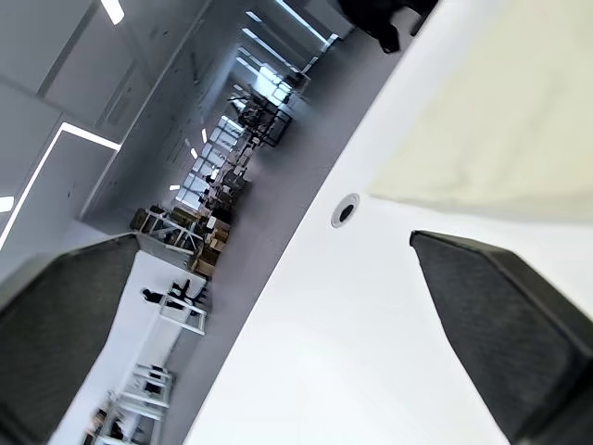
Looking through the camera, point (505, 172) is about 0.226 m away.
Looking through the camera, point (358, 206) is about 0.447 m away.
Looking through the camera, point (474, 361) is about 0.069 m away.
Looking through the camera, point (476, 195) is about 0.240 m away.
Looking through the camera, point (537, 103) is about 0.234 m away.
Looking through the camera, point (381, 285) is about 0.296 m away.
